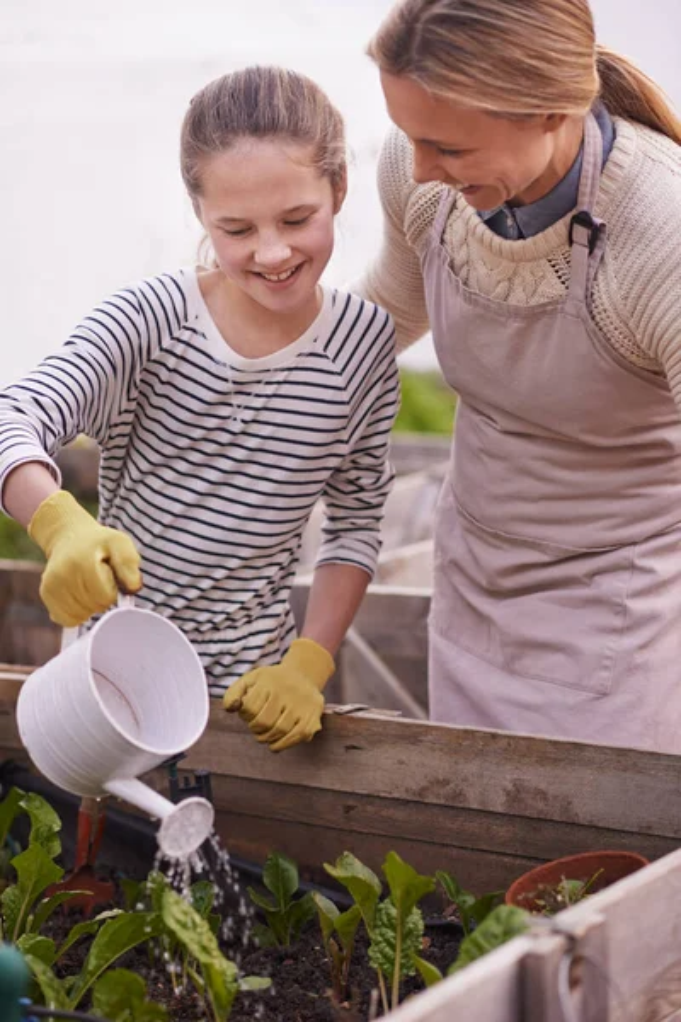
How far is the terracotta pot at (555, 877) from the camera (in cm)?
136.0
